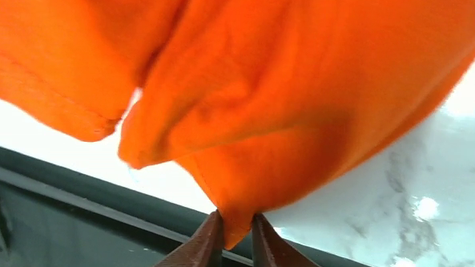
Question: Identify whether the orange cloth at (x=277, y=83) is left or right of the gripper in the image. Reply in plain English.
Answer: To grasp the orange cloth, the jaws have to slide right.

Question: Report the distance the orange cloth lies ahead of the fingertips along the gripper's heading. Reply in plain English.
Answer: Only counting the approach direction, the orange cloth is forward of the fingertip plane by 14 mm.

